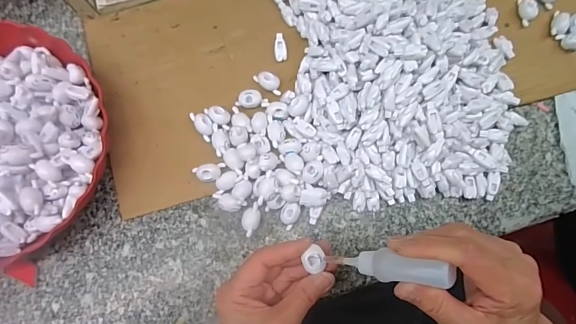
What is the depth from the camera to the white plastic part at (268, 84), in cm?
37.9
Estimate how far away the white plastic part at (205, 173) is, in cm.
36.4
